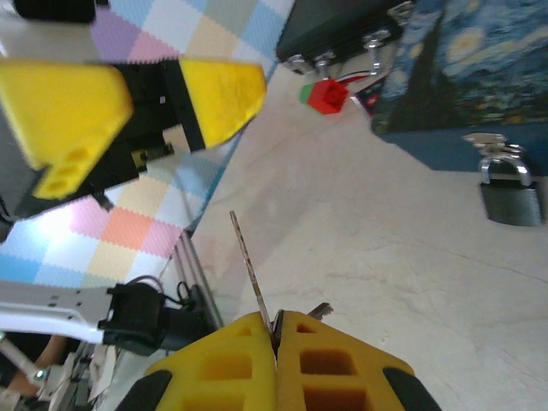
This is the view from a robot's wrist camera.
What depth would a depth sensor at the camera report for the spot at pixel (461, 265) (centimeters)? Format: JSON -> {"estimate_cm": 23.9}
The spot at pixel (489, 163) is less than 9 cm from camera, true? Format: JSON -> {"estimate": false}
How far from the camera would you say the blue starry tin at (479, 77) is (centimeters)? Format: JSON -> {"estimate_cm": 19.3}
Nearer to camera: the spot at pixel (473, 359), or the table at (360, 231)? Format: JSON -> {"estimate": "spot at pixel (473, 359)"}
